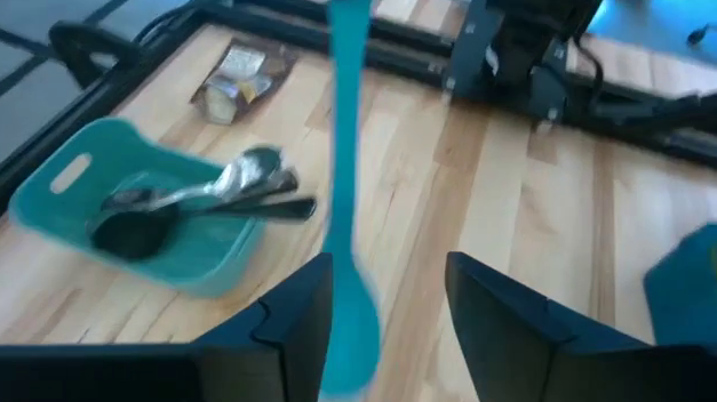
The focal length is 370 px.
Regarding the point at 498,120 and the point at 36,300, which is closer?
the point at 36,300

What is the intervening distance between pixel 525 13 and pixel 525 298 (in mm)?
325

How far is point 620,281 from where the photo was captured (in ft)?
0.989

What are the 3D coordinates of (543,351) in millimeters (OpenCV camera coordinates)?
(30, 25, 60)

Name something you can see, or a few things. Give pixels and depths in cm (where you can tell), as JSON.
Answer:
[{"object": "teal tray", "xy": [62, 181], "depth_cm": 27.8}, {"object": "long teal spoon", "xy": [342, 168]}]

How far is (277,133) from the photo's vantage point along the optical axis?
1.202ft

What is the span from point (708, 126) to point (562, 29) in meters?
0.211

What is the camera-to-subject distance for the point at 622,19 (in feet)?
6.504

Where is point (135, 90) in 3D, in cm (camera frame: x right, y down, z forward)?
(-23.3, -11.5, 38.7)

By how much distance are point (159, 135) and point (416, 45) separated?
0.298 m

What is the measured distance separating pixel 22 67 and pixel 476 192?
6.892ft

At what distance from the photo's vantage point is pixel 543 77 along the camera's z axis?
0.388 metres

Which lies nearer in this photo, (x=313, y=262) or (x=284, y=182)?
(x=313, y=262)

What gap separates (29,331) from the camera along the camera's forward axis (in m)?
0.256

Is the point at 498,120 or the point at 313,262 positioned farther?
the point at 498,120

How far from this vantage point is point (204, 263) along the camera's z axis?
28.5cm

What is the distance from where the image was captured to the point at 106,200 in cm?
30.1

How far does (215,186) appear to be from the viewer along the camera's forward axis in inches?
10.45
